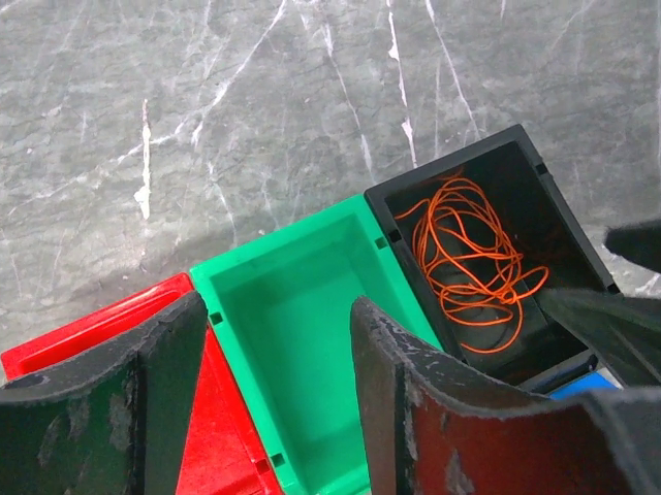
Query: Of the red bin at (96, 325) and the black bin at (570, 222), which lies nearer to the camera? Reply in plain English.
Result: Should be the red bin.
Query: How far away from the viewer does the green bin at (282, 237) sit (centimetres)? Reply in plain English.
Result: Maybe 27.6 cm.
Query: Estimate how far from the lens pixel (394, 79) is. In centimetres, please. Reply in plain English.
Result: 39.6 cm from the camera.
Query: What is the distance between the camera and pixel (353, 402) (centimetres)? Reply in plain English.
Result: 33.6 cm.
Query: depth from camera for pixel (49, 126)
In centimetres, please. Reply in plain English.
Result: About 35.4 cm from the camera.
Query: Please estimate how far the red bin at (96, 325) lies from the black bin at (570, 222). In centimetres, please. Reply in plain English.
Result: I get 30.4 cm.
